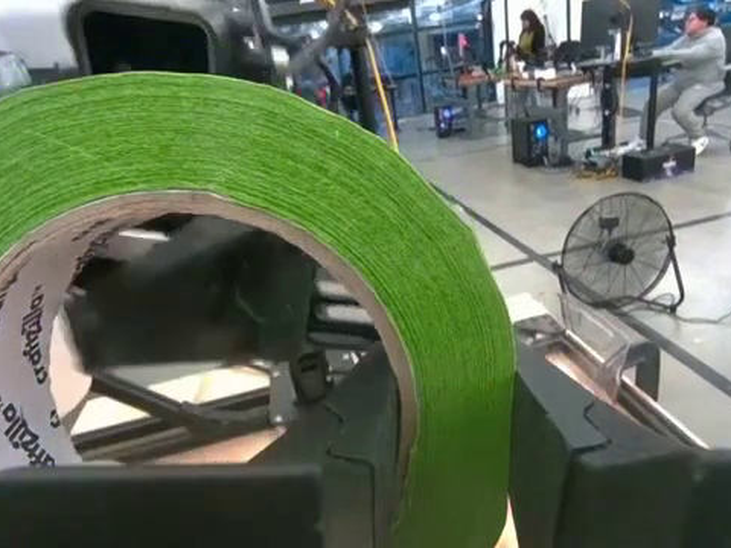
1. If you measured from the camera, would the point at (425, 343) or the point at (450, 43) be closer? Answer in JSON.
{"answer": "point at (425, 343)"}
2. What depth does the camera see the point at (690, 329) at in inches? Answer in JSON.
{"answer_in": 82.5}
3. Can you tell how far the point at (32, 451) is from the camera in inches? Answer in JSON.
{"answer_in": 4.1}
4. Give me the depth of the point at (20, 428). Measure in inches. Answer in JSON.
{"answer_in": 4.0}
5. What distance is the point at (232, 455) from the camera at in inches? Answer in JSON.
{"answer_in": 25.0}
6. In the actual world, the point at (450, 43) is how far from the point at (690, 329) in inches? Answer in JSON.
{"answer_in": 188.0}
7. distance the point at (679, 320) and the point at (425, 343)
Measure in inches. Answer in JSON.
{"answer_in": 99.9}
